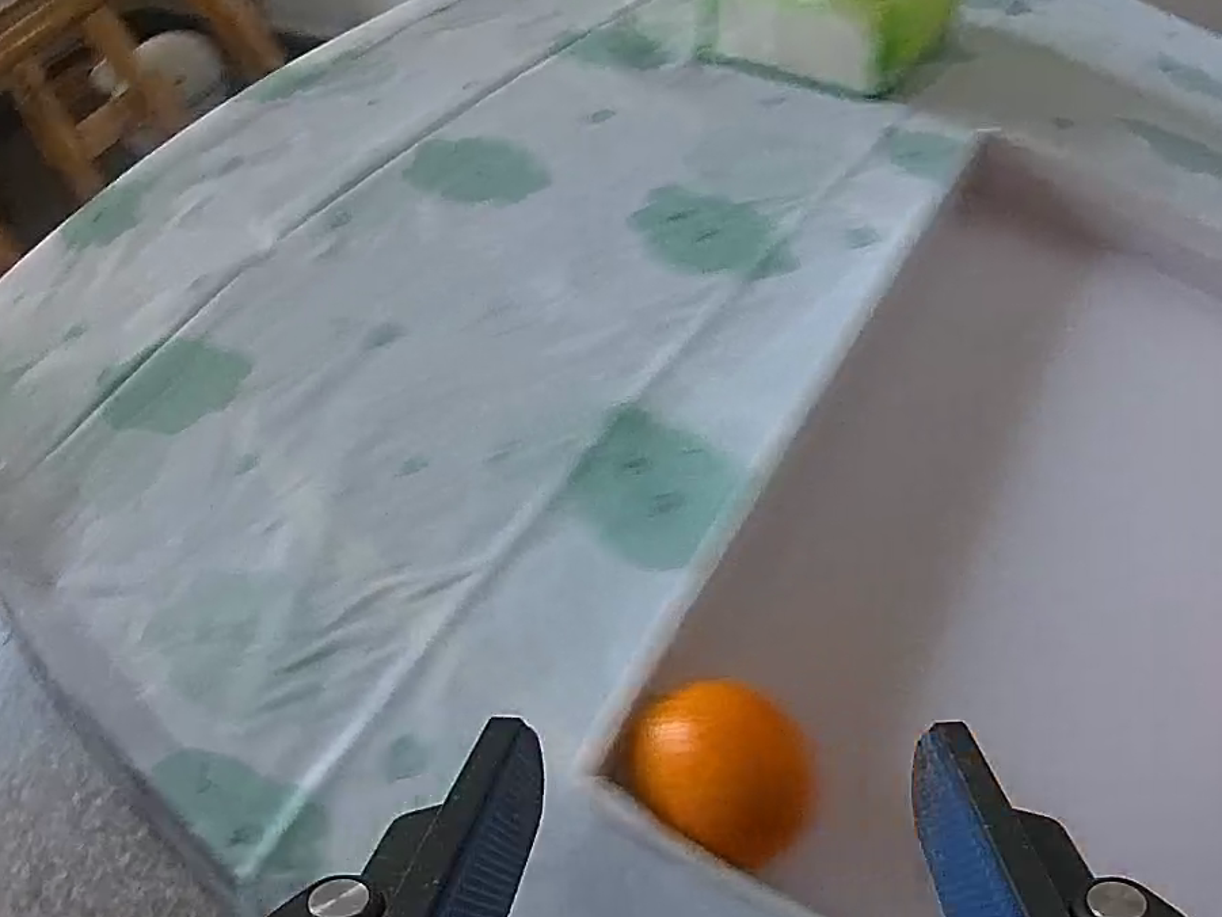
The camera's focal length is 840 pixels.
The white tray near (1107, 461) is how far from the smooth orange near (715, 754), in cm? About 15.9 centimeters.
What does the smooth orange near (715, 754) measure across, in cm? About 3.9 centimeters.
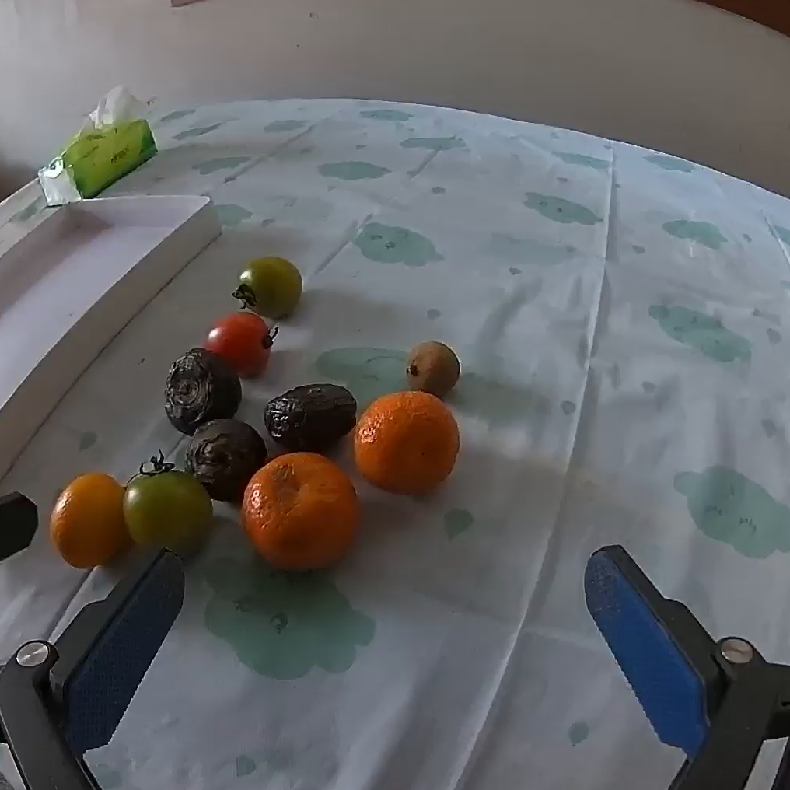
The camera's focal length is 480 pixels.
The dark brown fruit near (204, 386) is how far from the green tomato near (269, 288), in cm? About 7.1 centimeters.
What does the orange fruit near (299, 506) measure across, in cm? About 4.1 centimeters.
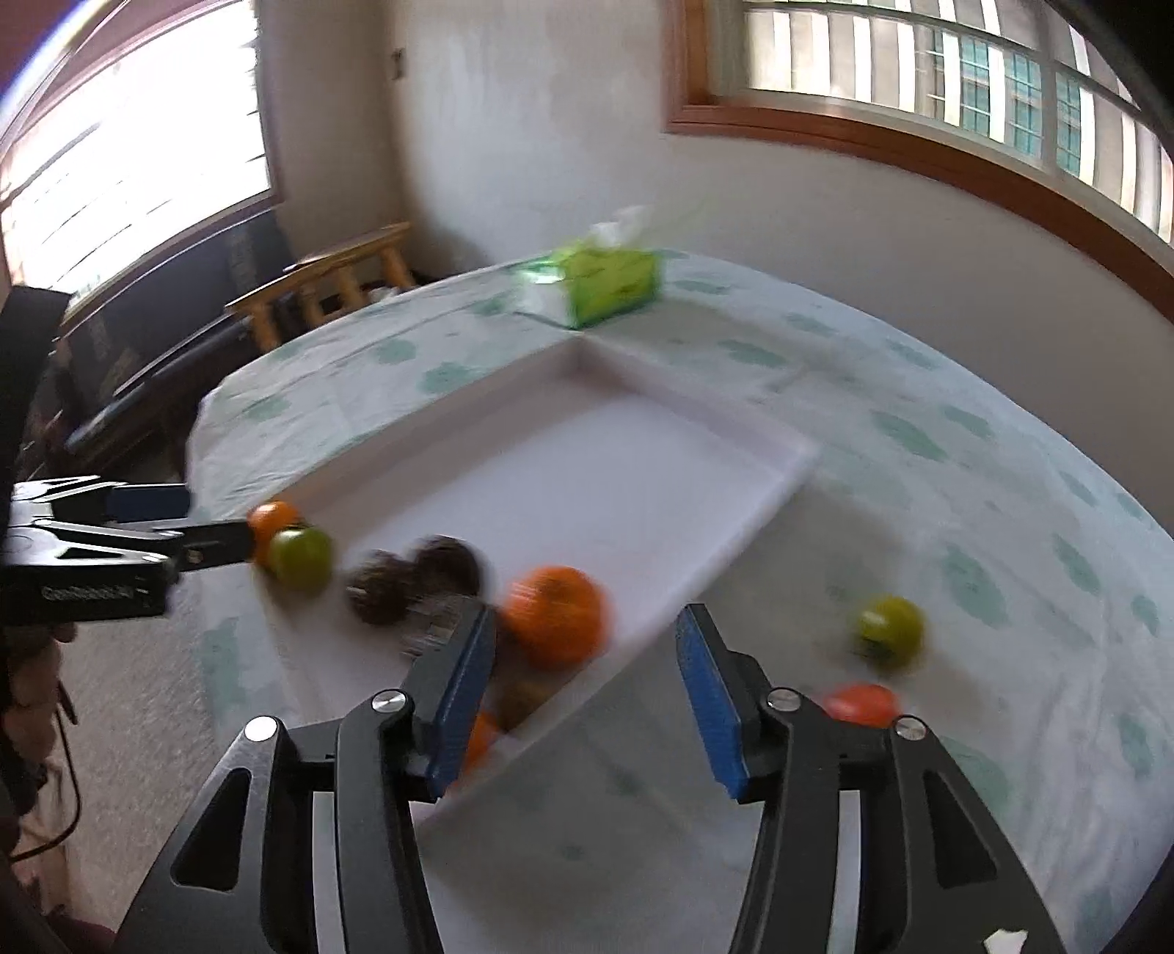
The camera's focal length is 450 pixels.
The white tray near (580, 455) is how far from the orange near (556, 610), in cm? About 13.3 centimeters.
